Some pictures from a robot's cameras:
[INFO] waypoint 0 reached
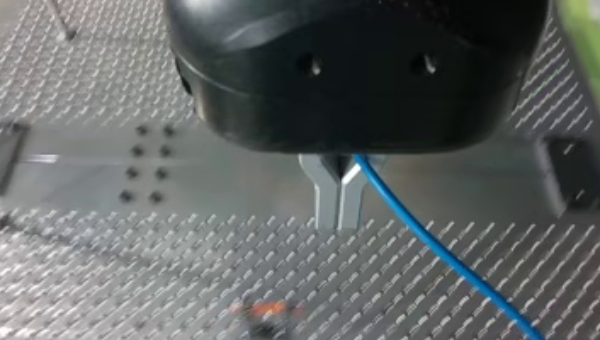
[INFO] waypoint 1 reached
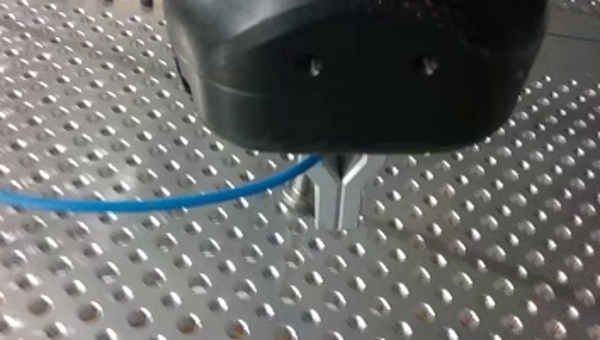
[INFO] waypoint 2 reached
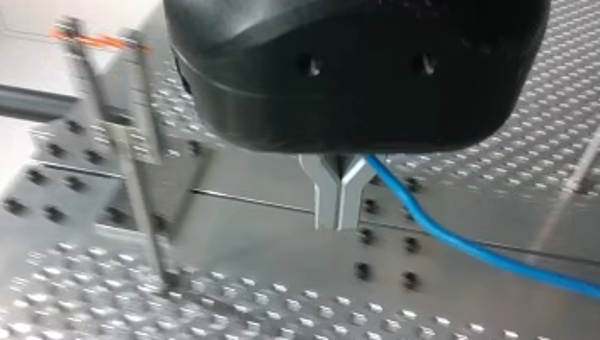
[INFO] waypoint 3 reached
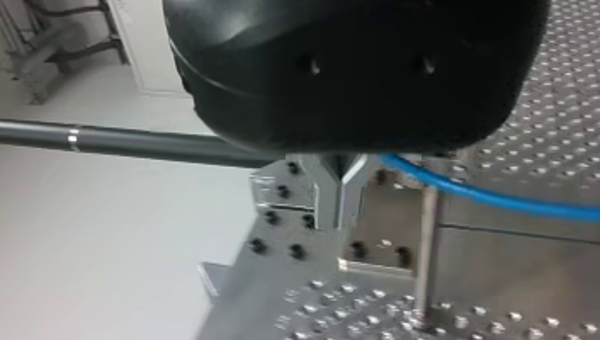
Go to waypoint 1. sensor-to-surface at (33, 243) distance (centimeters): 22.8
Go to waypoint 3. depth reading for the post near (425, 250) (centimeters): 27.1
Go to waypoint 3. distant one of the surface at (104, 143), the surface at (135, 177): surface at (135, 177)
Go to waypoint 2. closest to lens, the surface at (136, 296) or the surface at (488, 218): surface at (136, 296)
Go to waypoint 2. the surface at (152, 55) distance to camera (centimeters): 51.0
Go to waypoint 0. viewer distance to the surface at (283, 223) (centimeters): 51.8
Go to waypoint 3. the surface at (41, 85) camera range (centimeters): 203.7
